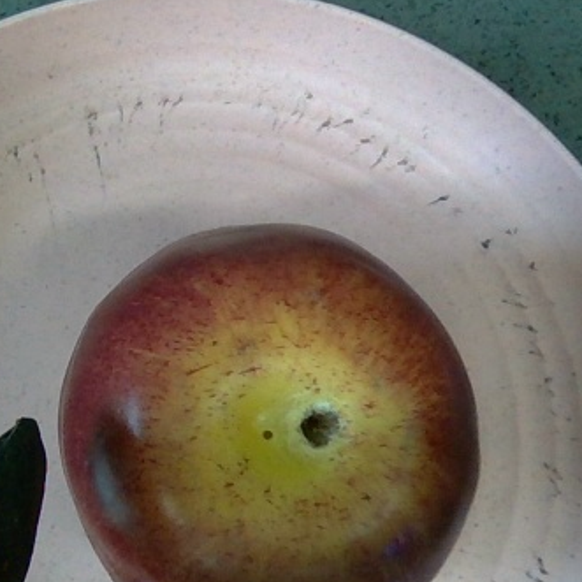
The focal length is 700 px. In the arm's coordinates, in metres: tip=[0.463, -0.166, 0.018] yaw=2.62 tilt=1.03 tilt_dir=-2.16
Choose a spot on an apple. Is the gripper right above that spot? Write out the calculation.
Apple: pixel (269, 451)
Where the gripper would land: (312, 456)
Offset right in the image ≈ -0.006 m
Offset up in the image ≈ 0.001 m
Image right, in the arm's axes = (cos(yaw), sin(yaw)) = (cos(2.62), sin(2.62)) = (-0.867, 0.498)
Image up, in the arm's axes = (-sin(yaw), cos(yaw)) = (-0.498, -0.867)
Move = offset right * image right + offset up * image up = -0.006 * (-0.867, 0.498) + 0.001 * (-0.498, -0.867) = (0.005, -0.004) m
New position = tip + move = (0.463, -0.166) + (0.005, -0.004) = (0.468, -0.170) m
Distance to move = sqrt(0.005^2 + (-0.004)^2) = 0.006 m
Lined up (within 0.02 m)? 0.006 < 0.02, so yes
